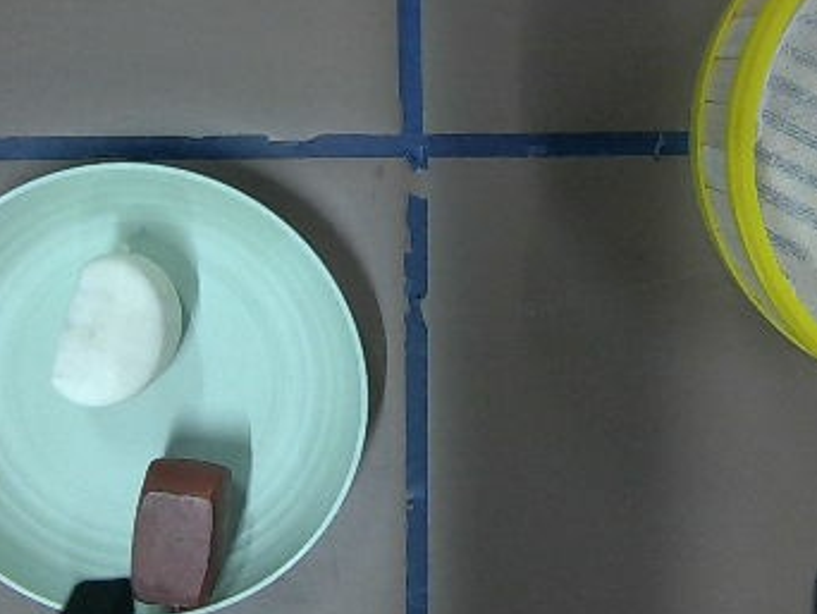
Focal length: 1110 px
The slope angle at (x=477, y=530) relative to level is 0°.
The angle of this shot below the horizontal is 78°.
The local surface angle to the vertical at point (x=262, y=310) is 85°.
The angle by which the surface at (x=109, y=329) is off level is 11°.
